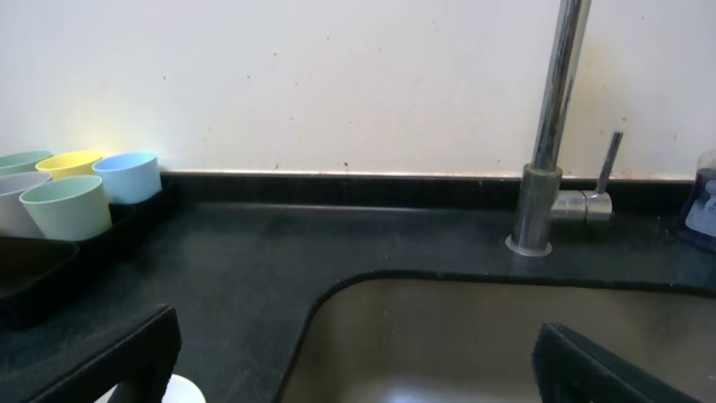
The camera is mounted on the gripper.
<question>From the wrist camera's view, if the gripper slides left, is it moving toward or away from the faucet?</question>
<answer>away from</answer>
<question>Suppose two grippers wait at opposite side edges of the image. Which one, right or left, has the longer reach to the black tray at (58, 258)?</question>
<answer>right</answer>
